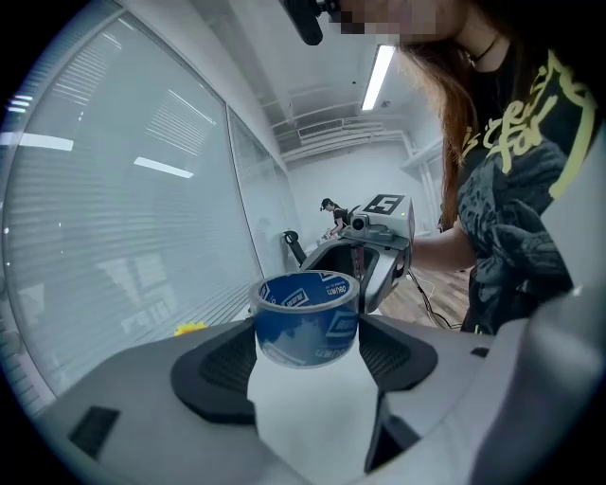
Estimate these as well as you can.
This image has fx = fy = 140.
Q: What is the distance between the camera and the spot at column 202, row 138?
A: approx. 23.4 inches
Q: how far away is the spot at column 247, row 207 from the camera in this shot
A: approx. 39.6 inches
Q: Need to know if the spot at column 209, row 246 is further from the camera than the spot at column 418, row 190.
A: no
Q: What's the depth to the spot at column 373, row 303?
A: approx. 4.8 inches
Q: Out of the spot at column 427, row 220 and the spot at column 260, row 266, which one is the farther away?
A: the spot at column 427, row 220
Q: What distance is there between the spot at column 427, row 220 and the spot at column 247, row 207?
A: approx. 154.0 inches
Q: Q: distance between the spot at column 418, row 190 and the spot at column 202, row 138?
A: approx. 159.3 inches
Q: What's the as-the-crow-flies distance from the spot at column 260, row 266 to the spot at column 209, row 246?
A: approx. 17.7 inches
